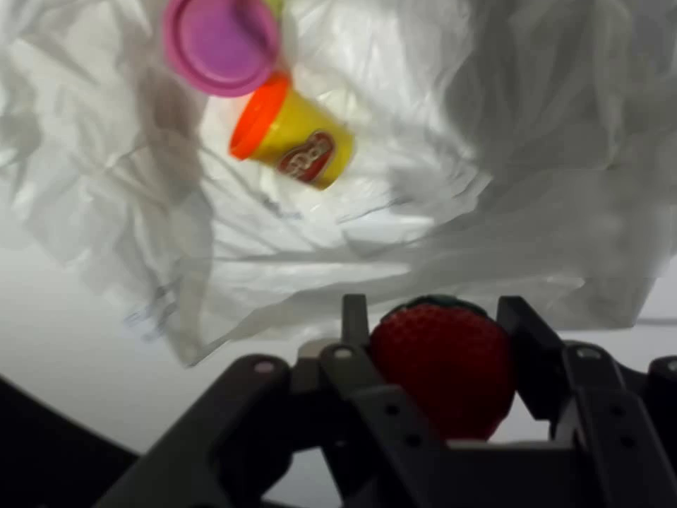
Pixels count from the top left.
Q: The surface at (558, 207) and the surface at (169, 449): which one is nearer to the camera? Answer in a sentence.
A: The surface at (169, 449) is nearer.
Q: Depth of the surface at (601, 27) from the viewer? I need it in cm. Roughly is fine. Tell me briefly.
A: 26 cm.
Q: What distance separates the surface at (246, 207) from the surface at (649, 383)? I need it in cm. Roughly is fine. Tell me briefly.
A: About 25 cm, straight-line.
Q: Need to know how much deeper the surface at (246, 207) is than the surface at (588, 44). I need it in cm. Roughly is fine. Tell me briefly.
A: About 6 cm.
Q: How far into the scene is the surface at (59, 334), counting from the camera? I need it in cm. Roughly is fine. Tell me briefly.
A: Close to 45 cm.
